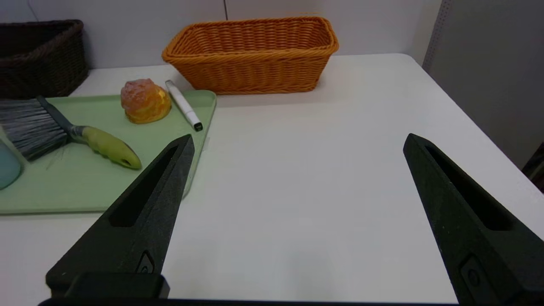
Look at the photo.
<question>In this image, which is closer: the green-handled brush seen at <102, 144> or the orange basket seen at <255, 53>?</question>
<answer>The green-handled brush</answer>
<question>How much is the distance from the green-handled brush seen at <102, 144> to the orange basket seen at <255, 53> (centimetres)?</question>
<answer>About 25.5 centimetres</answer>
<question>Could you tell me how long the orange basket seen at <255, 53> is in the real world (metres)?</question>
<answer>About 0.266 metres</answer>
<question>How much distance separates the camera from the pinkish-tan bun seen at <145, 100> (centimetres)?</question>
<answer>About 42.8 centimetres</answer>
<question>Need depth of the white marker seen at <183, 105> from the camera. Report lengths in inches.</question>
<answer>About 17.6 inches</answer>
